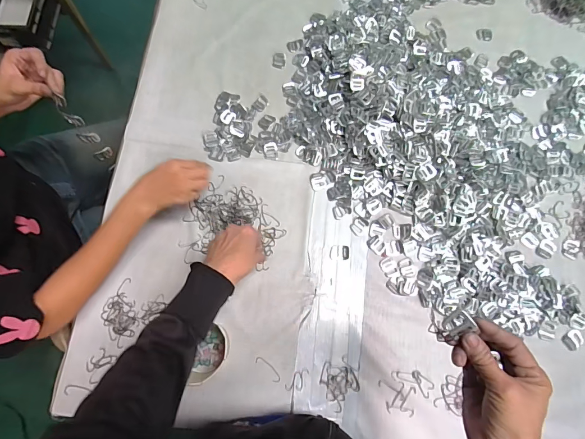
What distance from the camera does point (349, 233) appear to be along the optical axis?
62.6 centimetres

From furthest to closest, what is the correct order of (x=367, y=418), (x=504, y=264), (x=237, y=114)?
(x=237, y=114), (x=504, y=264), (x=367, y=418)

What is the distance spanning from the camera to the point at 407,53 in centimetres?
73.5

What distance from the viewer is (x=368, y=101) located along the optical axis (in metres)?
0.647

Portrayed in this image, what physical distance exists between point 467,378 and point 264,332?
12.79 inches

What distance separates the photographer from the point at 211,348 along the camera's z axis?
55.5cm

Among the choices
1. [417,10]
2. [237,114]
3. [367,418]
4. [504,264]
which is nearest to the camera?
[367,418]

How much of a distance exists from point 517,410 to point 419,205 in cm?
39.4

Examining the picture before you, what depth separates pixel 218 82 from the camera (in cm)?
71.8

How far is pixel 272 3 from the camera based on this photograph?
804 mm

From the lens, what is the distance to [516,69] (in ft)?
2.470

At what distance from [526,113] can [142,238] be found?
79.8 cm

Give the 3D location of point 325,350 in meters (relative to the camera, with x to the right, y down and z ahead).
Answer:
(0.054, 0.215, 0.569)

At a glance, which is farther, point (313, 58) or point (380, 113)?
point (313, 58)

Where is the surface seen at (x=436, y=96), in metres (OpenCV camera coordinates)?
(0.282, -0.241, 0.676)

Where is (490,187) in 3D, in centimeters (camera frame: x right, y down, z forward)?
(36.5, -5.9, 63.6)

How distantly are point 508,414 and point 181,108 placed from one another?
700 mm

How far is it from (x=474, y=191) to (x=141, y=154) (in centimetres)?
62.7

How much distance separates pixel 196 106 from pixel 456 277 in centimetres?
59.4

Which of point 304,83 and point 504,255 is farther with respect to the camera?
point 304,83

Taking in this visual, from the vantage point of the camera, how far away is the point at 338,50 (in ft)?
2.338

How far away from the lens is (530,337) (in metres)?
0.580
